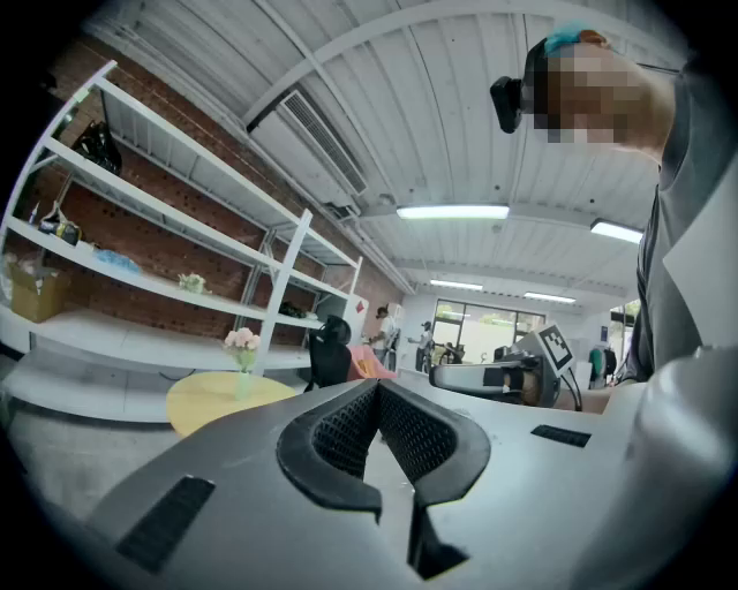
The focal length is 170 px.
Let me check the distance from pixel (x=377, y=363) to pixel (x=376, y=302). In cm, please. Leave out the unit. -> 211
Find the depth of pixel (x=377, y=363). In cm, please. Leave out the unit. -> 232
For this image, determine the depth of pixel (x=376, y=302). In cm, please. Leave out the unit. -> 428
How far apart are pixel (x=383, y=232) and pixel (x=225, y=386) in real space, point to point in cm? Leave out the unit. -> 314
How far is pixel (x=382, y=188) from where the picture was taken in cm? Leave out the unit. -> 209
Give the depth of pixel (x=383, y=232) relative to the camera. In cm, please. Leave out the unit. -> 316
Let me know the depth of pixel (x=381, y=263). In cm, please. Leave out the unit. -> 369
Pixel (x=343, y=377) is how far from pixel (x=382, y=188) in cm? Leave out the unit. -> 222
